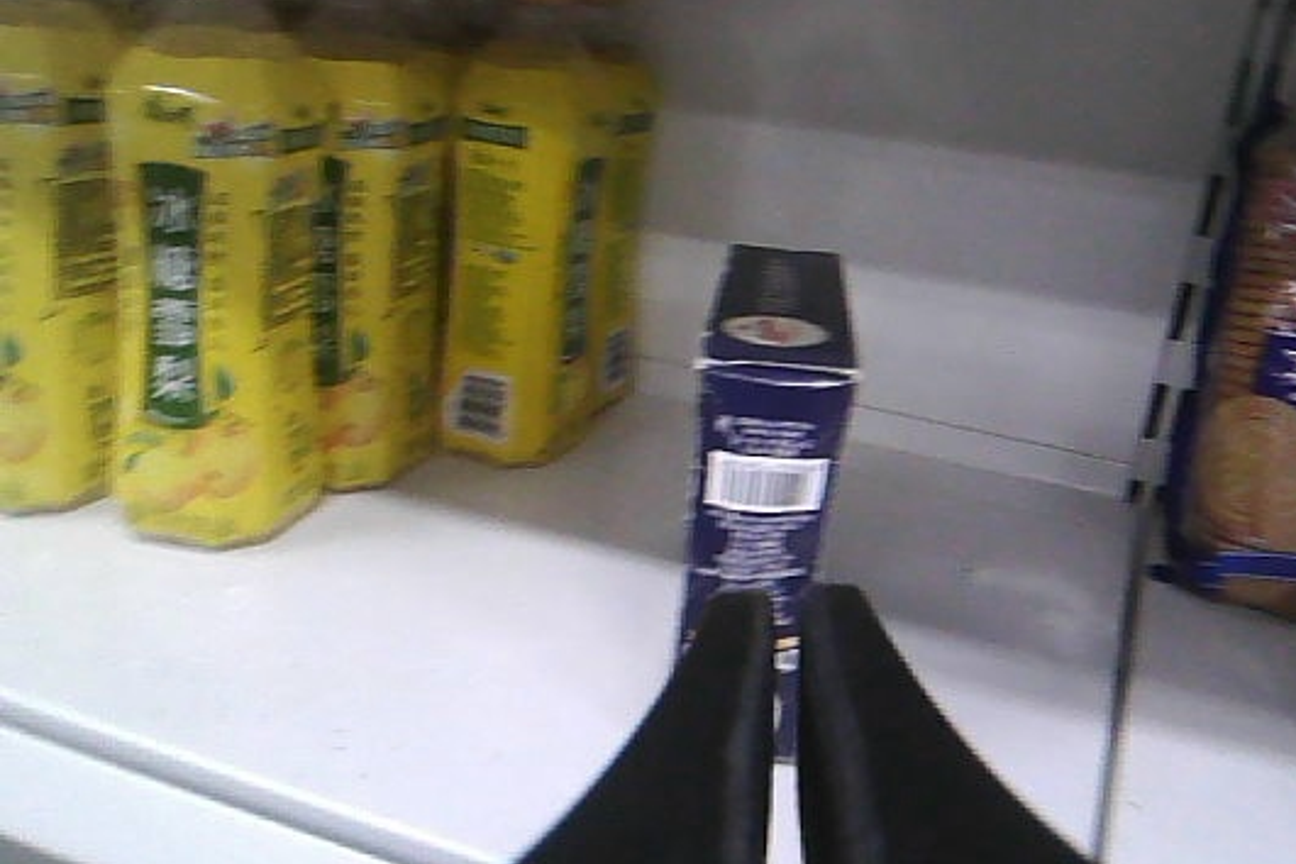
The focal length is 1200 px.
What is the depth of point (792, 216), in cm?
59.0
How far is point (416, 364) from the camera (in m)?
0.51
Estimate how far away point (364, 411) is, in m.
0.48
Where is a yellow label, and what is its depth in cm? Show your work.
Pixel: (57, 225)
Endpoints: (57, 28), (57, 506)
Span in the image = 506 − 28 = 478 px
Real span ≈ 17.1 cm
Distance = focal length × real span ÷ span in the image = 1200 × 17.1 ÷ 478 = 42.9 cm
